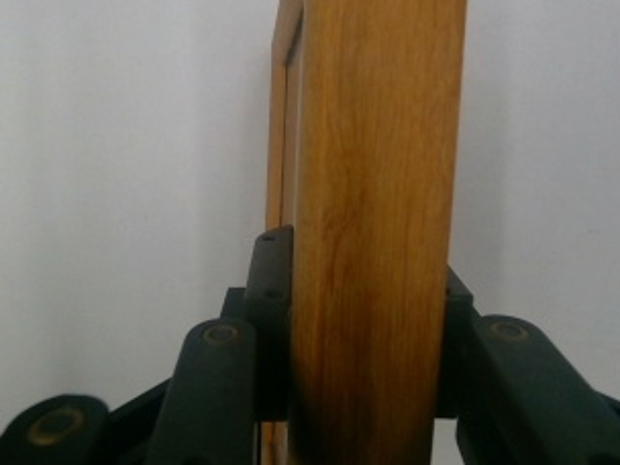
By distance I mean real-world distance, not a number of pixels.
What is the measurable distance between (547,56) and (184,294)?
174 millimetres

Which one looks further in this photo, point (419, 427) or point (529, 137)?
point (529, 137)

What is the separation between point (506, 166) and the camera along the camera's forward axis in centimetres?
17.5

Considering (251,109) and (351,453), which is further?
(251,109)

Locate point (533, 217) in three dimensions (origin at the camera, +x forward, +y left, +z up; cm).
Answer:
(17.6, -8.8, 0.6)

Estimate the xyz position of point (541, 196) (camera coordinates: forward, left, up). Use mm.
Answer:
(175, -91, 14)

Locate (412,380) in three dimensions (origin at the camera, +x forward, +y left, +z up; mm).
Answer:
(71, -16, -23)

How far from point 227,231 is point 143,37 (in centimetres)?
8.7

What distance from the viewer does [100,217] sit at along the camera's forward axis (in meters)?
0.191

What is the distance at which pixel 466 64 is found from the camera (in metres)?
0.172

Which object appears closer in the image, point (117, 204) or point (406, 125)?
point (406, 125)

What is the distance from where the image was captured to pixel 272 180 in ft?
0.583

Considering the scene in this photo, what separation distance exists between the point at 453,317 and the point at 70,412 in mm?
63

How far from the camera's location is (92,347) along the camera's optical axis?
0.198 m

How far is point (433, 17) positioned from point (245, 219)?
5.19 inches

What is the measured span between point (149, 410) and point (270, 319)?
2.4 centimetres

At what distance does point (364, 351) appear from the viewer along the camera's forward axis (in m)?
0.069

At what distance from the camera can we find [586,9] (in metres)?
0.166

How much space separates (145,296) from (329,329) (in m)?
0.147

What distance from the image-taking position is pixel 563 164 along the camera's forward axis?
6.81 inches

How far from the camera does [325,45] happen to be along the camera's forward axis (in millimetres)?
65
